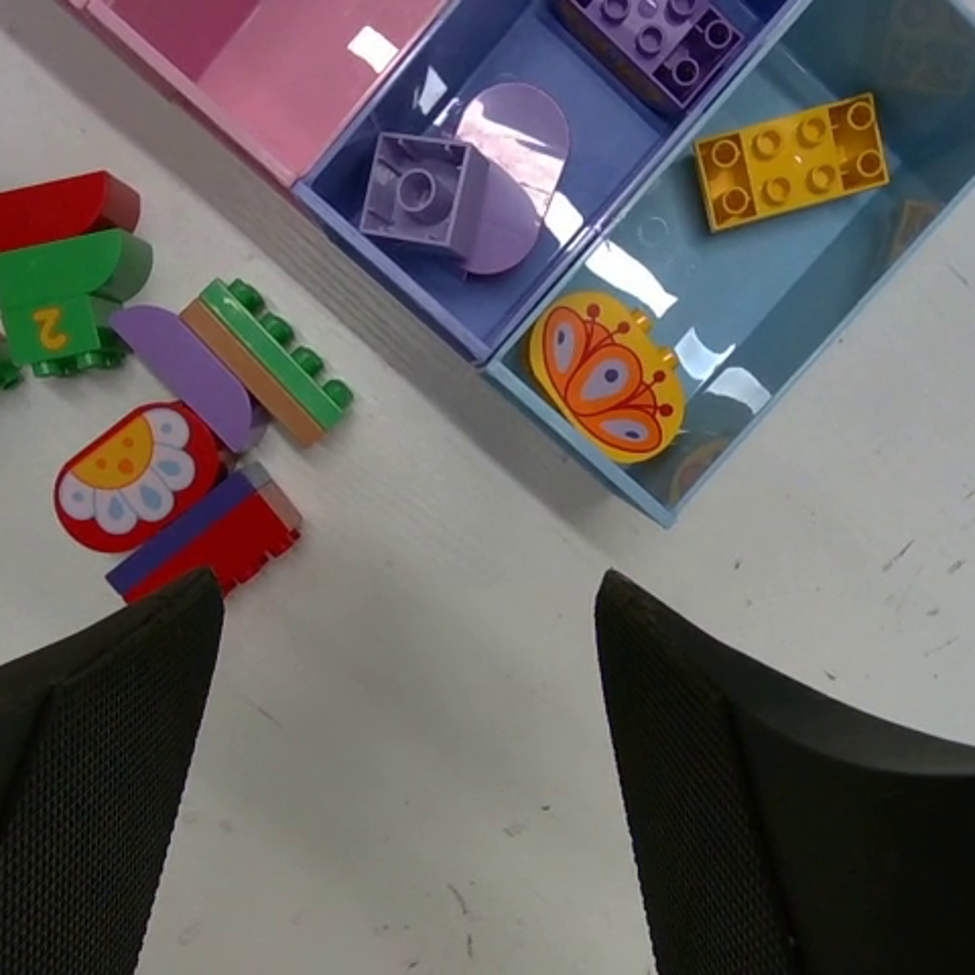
Suppose the purple square brick at (421, 193) got nudged directly toward the yellow two-by-four brick at (789, 161). Would it move to the left or right in the image?
Answer:
Right.
To come at the yellow two-by-four brick at (789, 161) from its side facing the gripper, should you approach it from its right or left, in the camera's view?
Answer:
Left.
Should a planner that only sees the left half of the picture be able to grasp the light blue plastic bin at (805, 285)?
Answer:
No.
Turning the camera which way, left or right, would fail to move the light blue plastic bin at (805, 285) toward the centre of the frame?
Answer:
Left.
